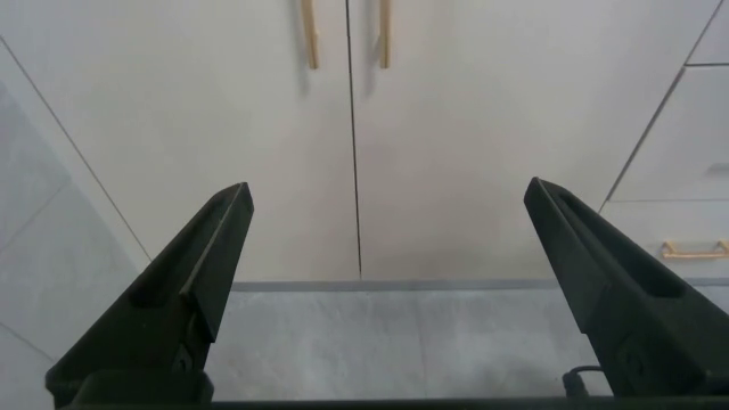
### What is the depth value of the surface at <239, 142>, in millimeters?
The surface at <239, 142> sits 473 millimeters from the camera.

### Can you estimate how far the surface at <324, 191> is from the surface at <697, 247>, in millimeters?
The 3D distance between the surface at <697, 247> and the surface at <324, 191> comes to 678 millimeters.

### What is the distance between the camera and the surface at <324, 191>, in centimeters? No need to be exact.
The surface at <324, 191> is at a depth of 53 centimeters.

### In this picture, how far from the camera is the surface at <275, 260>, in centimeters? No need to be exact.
The estimated depth of the surface at <275, 260> from the camera is 64 centimeters.

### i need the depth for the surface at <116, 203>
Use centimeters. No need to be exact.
The depth of the surface at <116, 203> is 55 centimeters.

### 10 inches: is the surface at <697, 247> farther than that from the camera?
yes

